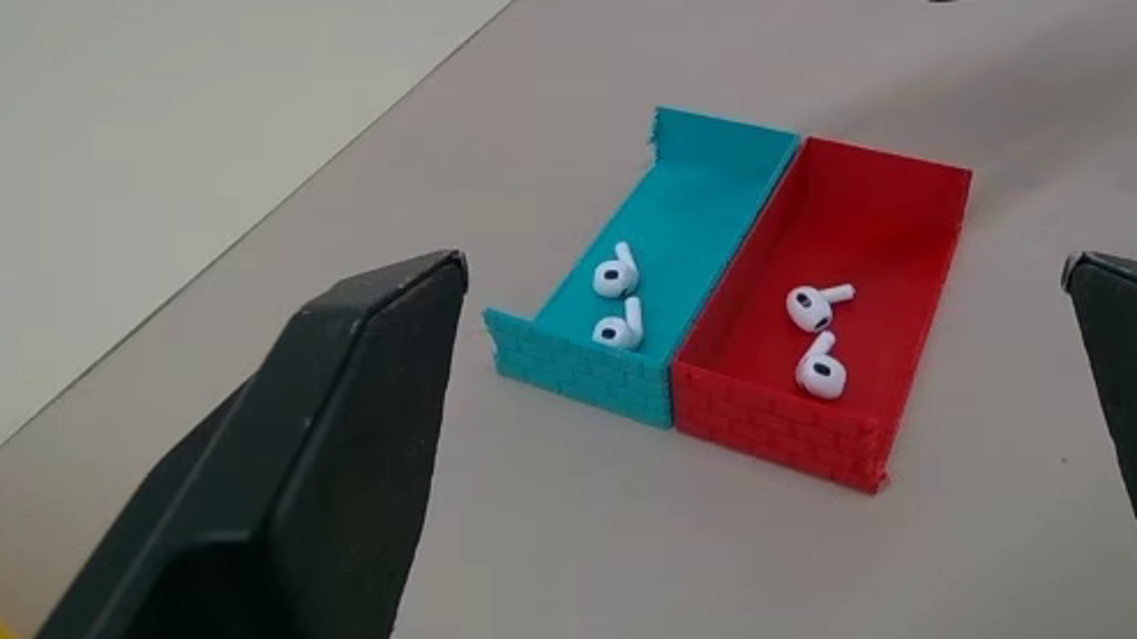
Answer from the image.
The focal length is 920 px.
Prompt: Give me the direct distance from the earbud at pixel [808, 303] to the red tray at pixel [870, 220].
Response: 6.1cm

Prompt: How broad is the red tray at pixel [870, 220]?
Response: 7.5cm

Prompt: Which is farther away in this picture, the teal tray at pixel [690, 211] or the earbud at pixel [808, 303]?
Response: the teal tray

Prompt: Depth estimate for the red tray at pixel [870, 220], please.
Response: 38.2cm

